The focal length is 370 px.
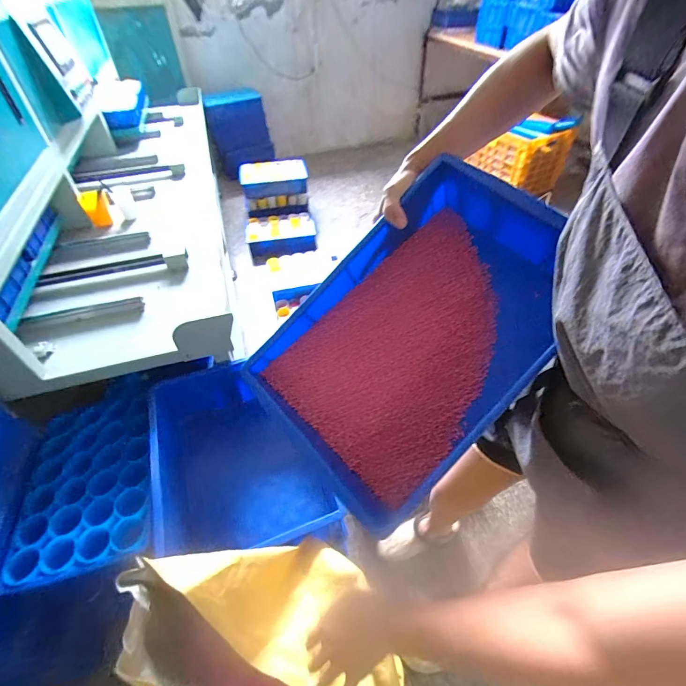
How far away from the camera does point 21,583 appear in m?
0.696

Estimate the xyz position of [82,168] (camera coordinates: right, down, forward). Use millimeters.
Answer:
(-1251, -835, 1754)

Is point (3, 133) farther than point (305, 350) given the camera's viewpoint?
Yes

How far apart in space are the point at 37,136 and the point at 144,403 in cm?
92.7

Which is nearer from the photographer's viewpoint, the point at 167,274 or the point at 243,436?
the point at 243,436

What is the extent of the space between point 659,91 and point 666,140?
33 millimetres

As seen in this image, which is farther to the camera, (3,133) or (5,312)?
(3,133)

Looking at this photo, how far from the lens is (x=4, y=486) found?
795 millimetres

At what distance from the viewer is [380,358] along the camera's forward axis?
501mm

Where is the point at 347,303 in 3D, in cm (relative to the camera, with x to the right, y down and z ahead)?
(0.6, -5.7, 53.1)

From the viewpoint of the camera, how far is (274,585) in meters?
0.601

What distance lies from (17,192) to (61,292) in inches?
19.04

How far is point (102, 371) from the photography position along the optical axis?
866 millimetres

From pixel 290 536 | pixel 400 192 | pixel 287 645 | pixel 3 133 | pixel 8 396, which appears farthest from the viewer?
pixel 3 133

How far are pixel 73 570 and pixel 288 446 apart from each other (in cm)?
48.5

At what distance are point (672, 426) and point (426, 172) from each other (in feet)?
1.337

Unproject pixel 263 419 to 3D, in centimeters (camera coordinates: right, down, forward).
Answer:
(-21.2, 20.3, 96.8)

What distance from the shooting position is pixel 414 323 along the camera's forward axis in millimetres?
512

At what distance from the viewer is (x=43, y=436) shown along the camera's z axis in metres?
0.895

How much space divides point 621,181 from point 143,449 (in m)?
0.983

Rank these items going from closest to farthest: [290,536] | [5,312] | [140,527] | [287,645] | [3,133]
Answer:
1. [287,645]
2. [290,536]
3. [140,527]
4. [5,312]
5. [3,133]

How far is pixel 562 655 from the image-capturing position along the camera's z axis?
0.252 meters

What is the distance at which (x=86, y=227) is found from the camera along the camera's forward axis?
1.314m
